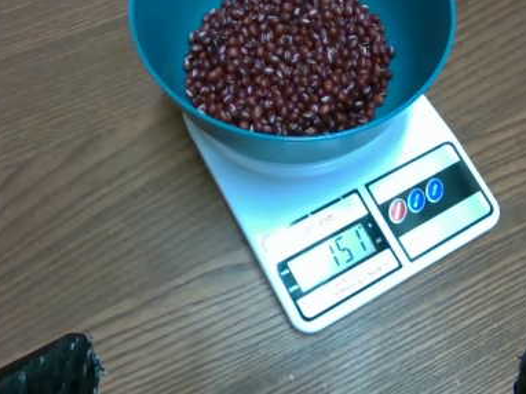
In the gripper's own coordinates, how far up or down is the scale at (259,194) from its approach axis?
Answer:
Go 4.3 cm down.
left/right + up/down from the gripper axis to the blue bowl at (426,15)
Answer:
You'd move 6.4 cm right and 5.6 cm up.
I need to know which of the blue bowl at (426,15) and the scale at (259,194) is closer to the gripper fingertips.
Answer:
That would be the scale.
